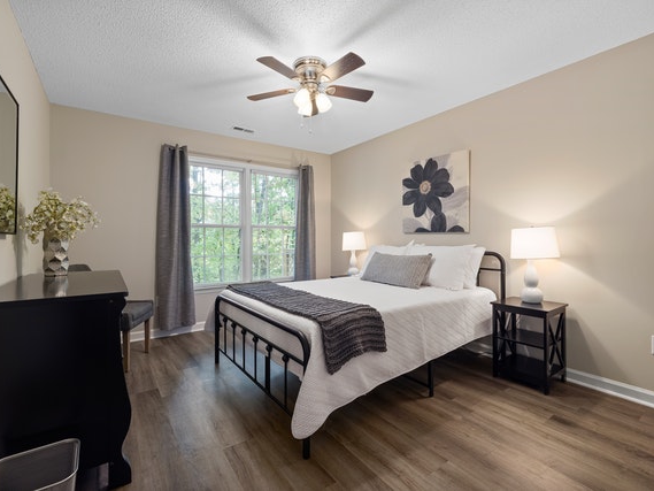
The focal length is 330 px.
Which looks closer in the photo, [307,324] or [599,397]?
[307,324]

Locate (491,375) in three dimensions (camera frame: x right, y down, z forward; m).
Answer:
(1.38, 1.09, 2.76)

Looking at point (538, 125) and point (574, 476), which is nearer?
point (574, 476)

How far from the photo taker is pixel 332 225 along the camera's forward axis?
5321 mm

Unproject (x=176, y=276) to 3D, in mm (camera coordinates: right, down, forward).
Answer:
(-1760, 364, 3815)

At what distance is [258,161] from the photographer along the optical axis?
4554mm

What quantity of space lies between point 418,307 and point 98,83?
129 inches

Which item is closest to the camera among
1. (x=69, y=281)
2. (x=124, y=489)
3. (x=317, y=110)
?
(x=124, y=489)

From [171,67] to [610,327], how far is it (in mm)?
3908

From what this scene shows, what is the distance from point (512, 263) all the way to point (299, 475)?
2.51 metres

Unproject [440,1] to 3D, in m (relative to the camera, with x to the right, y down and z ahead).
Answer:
(0.66, -1.42, 1.91)

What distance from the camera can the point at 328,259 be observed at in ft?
17.6

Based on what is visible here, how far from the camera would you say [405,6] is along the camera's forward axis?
1951mm

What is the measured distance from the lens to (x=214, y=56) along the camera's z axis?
2.44m

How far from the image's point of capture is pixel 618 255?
2.40 m

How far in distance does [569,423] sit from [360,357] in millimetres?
1398

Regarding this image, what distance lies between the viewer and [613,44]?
2.34 metres

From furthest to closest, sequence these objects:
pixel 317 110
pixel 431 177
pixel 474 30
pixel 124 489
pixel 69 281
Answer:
pixel 431 177 → pixel 317 110 → pixel 474 30 → pixel 69 281 → pixel 124 489

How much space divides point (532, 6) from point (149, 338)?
4221 mm

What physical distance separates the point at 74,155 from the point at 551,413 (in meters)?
4.72

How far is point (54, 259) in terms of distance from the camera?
203 centimetres

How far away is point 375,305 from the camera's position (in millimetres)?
2291

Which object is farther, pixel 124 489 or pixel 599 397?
pixel 599 397
